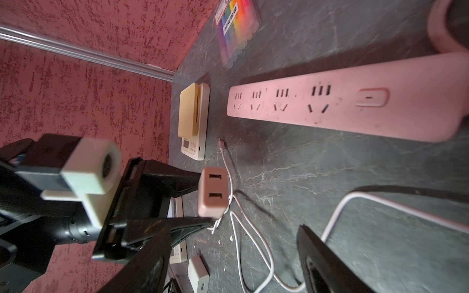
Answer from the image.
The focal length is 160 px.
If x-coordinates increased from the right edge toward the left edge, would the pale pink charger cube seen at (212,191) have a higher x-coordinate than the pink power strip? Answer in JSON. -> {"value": "yes"}
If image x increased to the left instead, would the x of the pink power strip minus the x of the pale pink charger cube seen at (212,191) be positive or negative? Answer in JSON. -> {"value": "negative"}
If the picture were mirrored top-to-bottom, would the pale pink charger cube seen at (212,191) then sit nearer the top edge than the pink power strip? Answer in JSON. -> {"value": "yes"}
